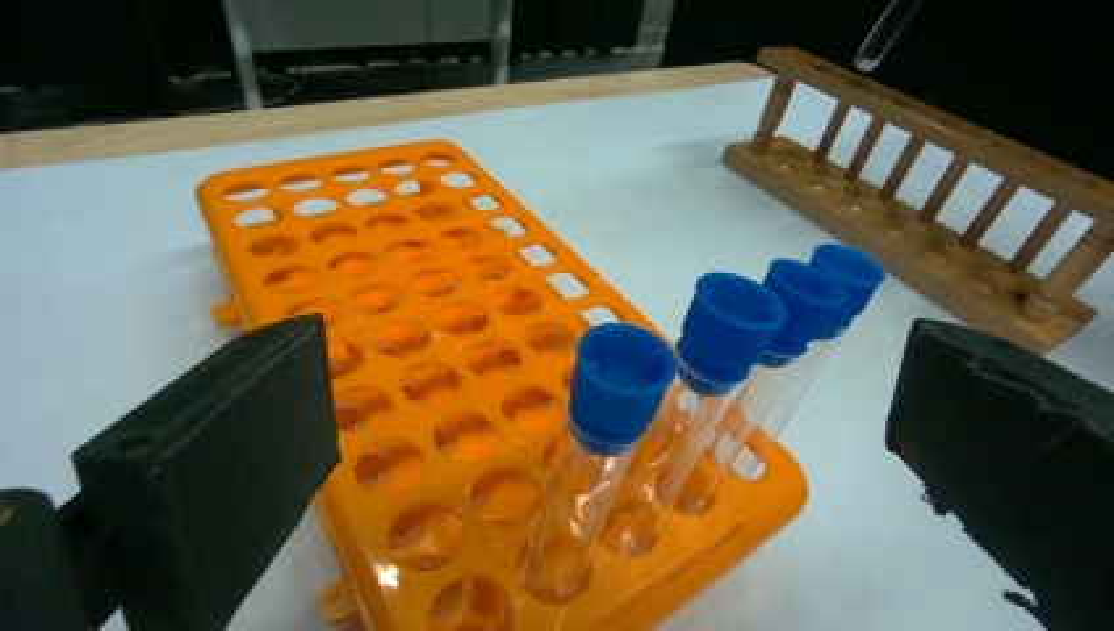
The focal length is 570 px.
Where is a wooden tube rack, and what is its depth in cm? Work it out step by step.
Location: (1018, 306)
Opposite edges: (890, 270), (955, 118)
Apparent size = sqrt((955 - 890)^2 + (270 - 118)^2) = 165 px
Actual size ≈ 9.1 cm
Depth = focal length * actual size / apparent size = 570 * 9.1 / 165 = 31.4 cm
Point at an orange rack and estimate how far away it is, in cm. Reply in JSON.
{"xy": [382, 237], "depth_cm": 23.1}
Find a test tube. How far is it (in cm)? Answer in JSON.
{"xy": [739, 322], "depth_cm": 9.0}
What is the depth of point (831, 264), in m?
0.130
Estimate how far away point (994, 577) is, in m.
0.206
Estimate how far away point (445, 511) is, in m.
0.147
